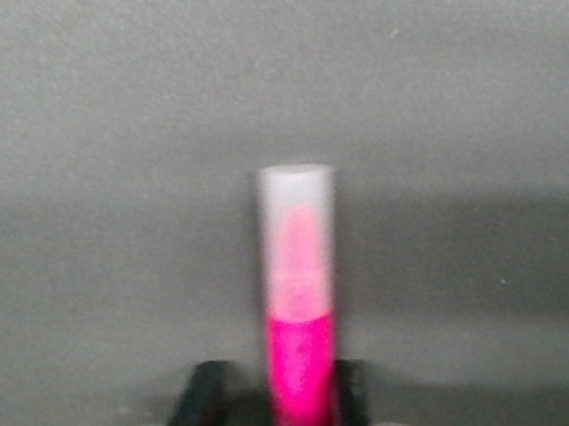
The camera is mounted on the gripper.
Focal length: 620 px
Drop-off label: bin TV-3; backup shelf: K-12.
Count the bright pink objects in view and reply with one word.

One

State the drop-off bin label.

Bin TV-3

What distance is pixel (91,218) from the camera at?

15.2cm

How far does the pink marker at (301,347) lie from the point of view of this shot?

14.1cm

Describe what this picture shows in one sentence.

A blurry close-up shows a bright pink, pen-like object with a clear cap on a plain grey surface, with dark gripper tips at the bottom edge.

What's the depth to pixel (305,78)?

14.4cm

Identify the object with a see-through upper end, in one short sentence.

It looks like a pink marker or highlighter with a clear cap.

If I'm looking through this camera, how far away is pixel (113,293)?

15.6cm

